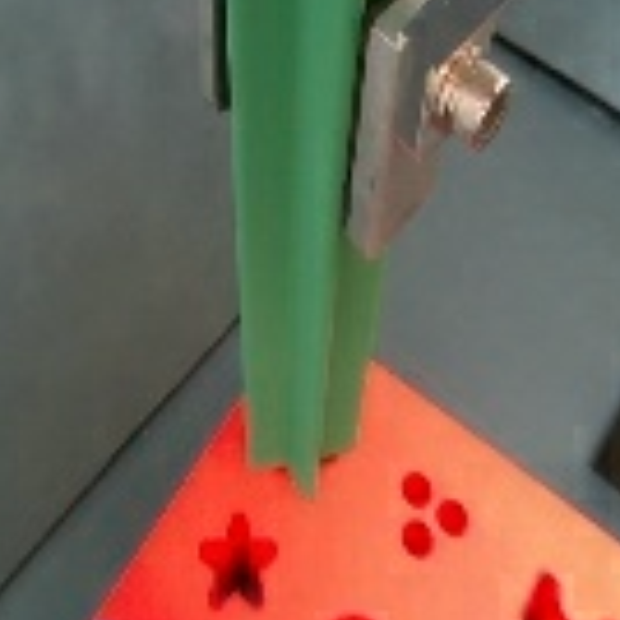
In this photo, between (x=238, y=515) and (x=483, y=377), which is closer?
(x=238, y=515)

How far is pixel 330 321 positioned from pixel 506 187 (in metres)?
0.397

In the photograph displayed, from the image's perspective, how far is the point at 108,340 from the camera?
0.421 meters

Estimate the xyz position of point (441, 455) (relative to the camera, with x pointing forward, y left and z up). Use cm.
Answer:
(38.3, -6.8, -5.7)

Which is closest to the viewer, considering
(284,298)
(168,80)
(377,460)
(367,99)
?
(367,99)

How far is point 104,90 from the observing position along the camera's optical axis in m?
0.419

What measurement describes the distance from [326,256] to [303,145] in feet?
0.072

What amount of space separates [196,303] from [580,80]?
0.343 m

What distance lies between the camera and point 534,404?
458 mm

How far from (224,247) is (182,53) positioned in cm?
9.6

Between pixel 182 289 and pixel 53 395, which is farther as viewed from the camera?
pixel 182 289

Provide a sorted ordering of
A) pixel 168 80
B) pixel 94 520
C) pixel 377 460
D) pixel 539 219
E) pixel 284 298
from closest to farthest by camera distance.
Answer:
pixel 284 298
pixel 377 460
pixel 94 520
pixel 168 80
pixel 539 219

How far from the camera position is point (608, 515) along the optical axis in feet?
1.398

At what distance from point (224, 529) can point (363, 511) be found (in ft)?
0.228

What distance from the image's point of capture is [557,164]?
1.834 ft

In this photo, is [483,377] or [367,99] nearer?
[367,99]

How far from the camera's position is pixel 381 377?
0.404 m

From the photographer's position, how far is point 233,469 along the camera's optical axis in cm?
37.5

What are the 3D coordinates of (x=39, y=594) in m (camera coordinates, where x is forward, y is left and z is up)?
(0.391, 0.149, -0.117)

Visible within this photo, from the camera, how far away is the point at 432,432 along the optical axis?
0.390 metres

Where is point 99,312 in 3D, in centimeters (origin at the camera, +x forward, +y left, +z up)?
(41.7, 12.3, -0.1)

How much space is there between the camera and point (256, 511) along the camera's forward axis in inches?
14.38

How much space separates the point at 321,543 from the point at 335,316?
0.191 metres
